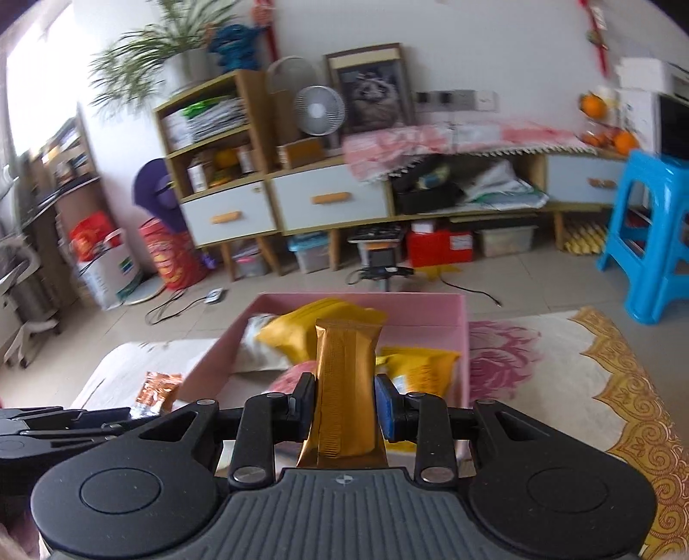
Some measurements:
Q1. What distance separates pixel [581, 150] from the camera? Answer in a sentence.
A1. Measured from the camera, pixel [581, 150] is 73.5 centimeters away.

Q2. Find the depth of pixel [419, 323]. Answer in a sentence.
A2. Pixel [419, 323] appears at a camera distance of 35.3 centimeters.

Q3. What's the range from the camera to pixel [400, 452]? Answer in a sentence.
A3. Pixel [400, 452] sits 18.4 centimeters from the camera.

